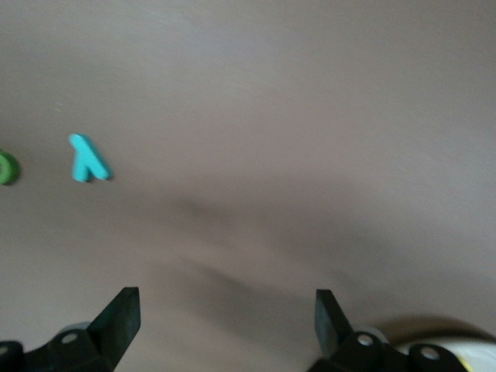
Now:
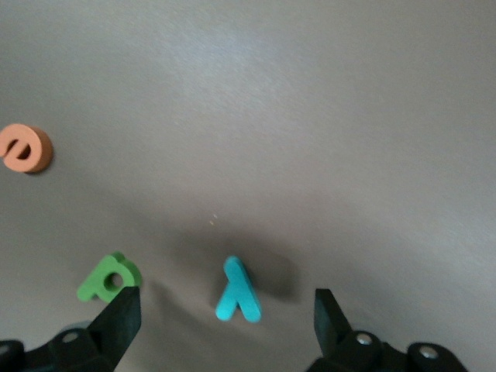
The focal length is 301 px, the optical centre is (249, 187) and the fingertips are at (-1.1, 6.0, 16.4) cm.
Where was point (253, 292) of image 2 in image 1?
[98, 157]
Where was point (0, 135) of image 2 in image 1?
out of view
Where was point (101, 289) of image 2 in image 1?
out of view
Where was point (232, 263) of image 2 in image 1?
[75, 135]
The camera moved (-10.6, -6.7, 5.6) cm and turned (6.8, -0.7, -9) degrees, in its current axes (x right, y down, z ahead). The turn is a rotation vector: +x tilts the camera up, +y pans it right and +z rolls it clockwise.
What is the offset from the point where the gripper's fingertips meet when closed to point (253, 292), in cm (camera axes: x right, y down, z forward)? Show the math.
Same point in image 1: (98, 157)
Lens distortion: small
With the camera's turn undone = (98, 157) rotated by (-6.8, 0.7, 9) degrees = (108, 170)
Parallax in x = 108 - 253 = -145 px
Pixels from centre = 108 - 249 = -141 px
Depth = (focal length * move right - pixels from centre * move ahead) / parallax = (301 * (-10.6) - (-141) * 5.6) / (-145) = (-3190.6 - (-789.6)) / (-145) = -2401 / (-145) = 16.6 cm
Right of the camera = (x - centre x) * depth / focal length = (253 - 249) * 16.6 / 301 = 0.2 cm
Down from the camera = (y - centre y) * depth / focal length = (292 - 187) * 16.6 / 301 = 5.8 cm
From the fingertips = (right, down, depth) - fingertips = (0.2, 5.8, 16.6) - (-1.1, 6.0, 16.4) = (1.3, -0.2, 0.2) cm
Would closing now pinch that exact spot? yes
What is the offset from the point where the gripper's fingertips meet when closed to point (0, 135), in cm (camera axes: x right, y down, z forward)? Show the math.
Same point in image 1: out of view, so can't triangulate
Depth: about 15.7 cm
Right of the camera: about -13.2 cm
Down from the camera: about -2.7 cm
From the fingertips = (right, down, depth) - fingertips = (-13.2, -2.7, 15.7) - (-1.1, 6.0, 16.4) = (-12.1, -8.7, -0.7) cm
Would closing now pinch that exact spot? no
